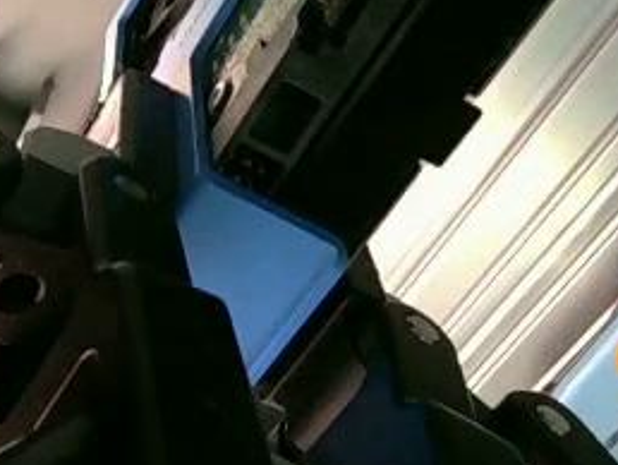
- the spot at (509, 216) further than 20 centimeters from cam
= yes
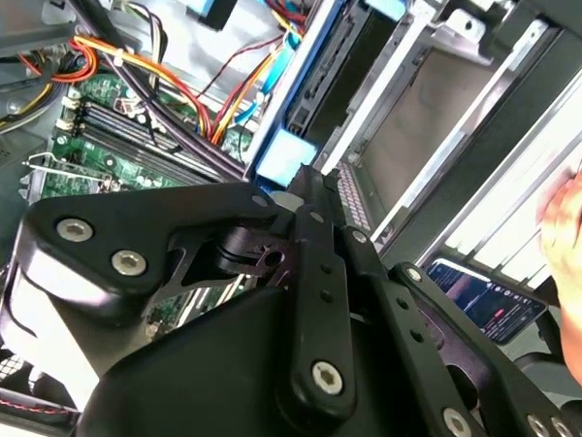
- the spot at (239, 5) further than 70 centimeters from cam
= no
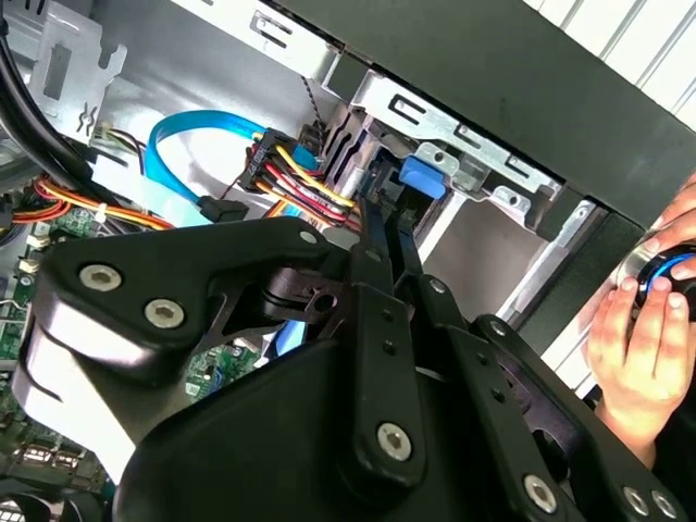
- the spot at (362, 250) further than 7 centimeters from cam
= yes
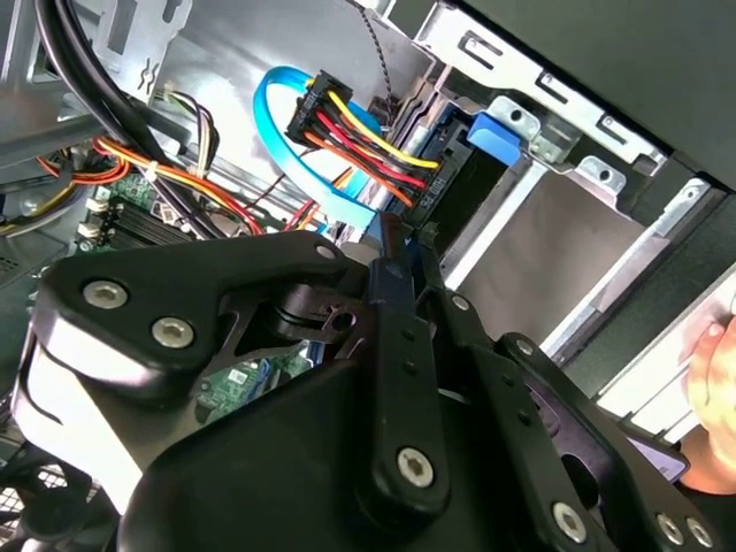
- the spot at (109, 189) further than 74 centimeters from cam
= no
